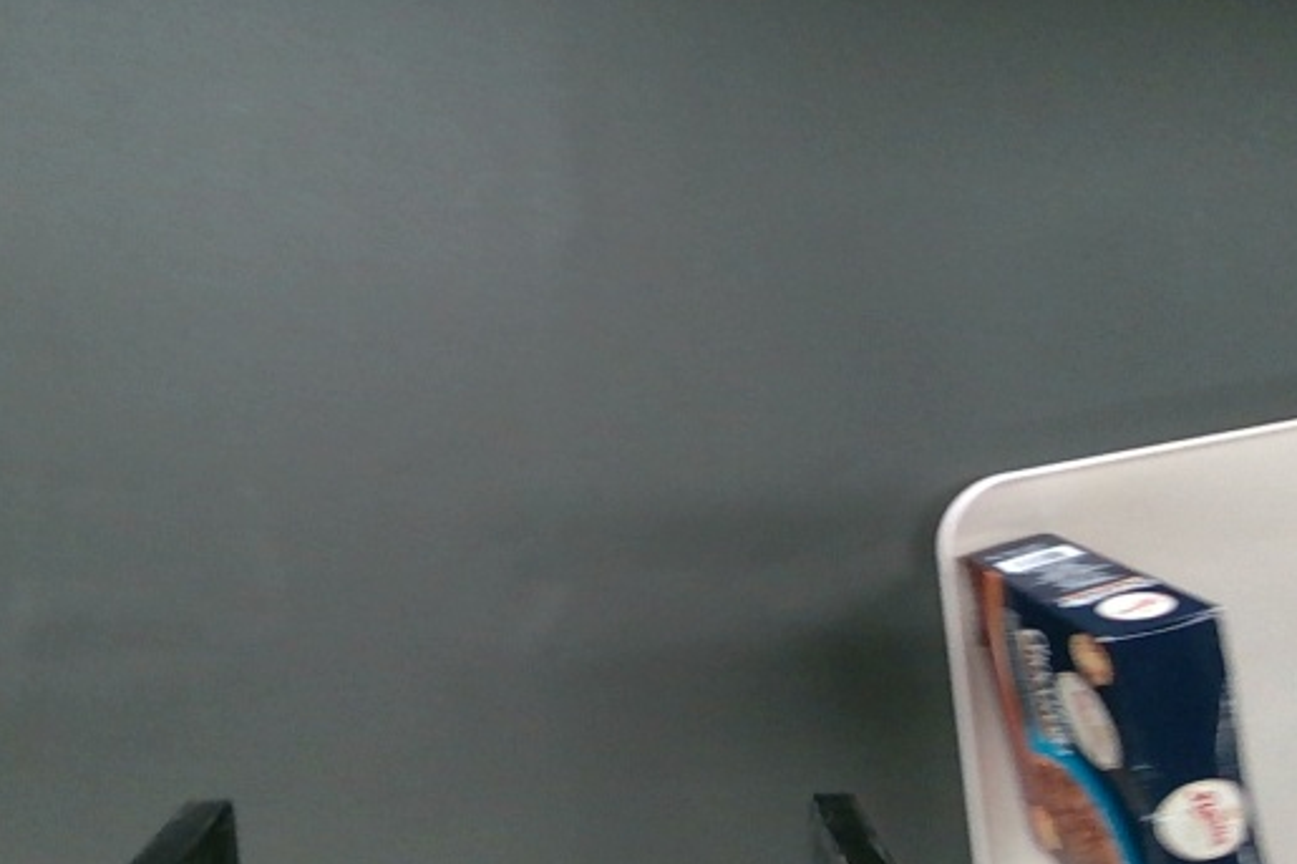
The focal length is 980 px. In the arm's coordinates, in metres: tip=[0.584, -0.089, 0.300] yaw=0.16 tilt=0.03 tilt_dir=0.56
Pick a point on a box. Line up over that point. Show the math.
Box: pixel (1114, 686)
Spot straight below the gripper: (541, 498)
Error right in the image ≈ 0.207 m
Error up in the image ≈ -0.051 m
Image right, in the arm's axes = (cos(yaw), sin(yaw)) = (cos(0.16), sin(0.16)) = (0.987, 0.159)
Image up, in the arm's axes = (-sin(yaw), cos(yaw)) = (-0.159, 0.987)
Move = error right × image right + error up × image up = 0.207 × (0.987, 0.159) + (-0.051) × (-0.159, 0.987) = (0.212, -0.017) m
New position = tip + move = (0.584, -0.089) + (0.212, -0.017) = (0.796, -0.106) m
Distance to move = √(0.212² + (-0.017)²) = 0.213 m
Lined up already (within 0.02 m)? 0.213 ≥ 0.02, so no
